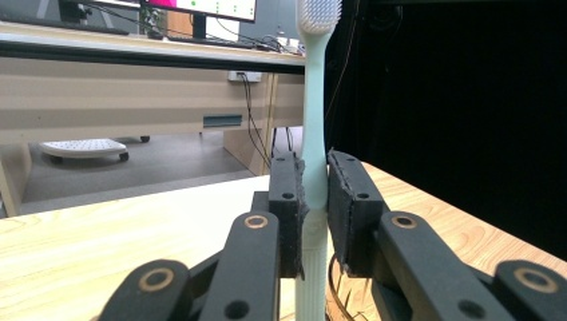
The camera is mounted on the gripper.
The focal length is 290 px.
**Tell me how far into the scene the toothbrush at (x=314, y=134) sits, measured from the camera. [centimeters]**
11.3 cm

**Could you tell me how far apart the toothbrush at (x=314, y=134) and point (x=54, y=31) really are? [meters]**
1.283 m

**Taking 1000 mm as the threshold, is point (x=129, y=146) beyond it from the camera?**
yep

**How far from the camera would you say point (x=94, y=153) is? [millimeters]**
1649 mm

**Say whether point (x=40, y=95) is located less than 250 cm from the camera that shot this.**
yep

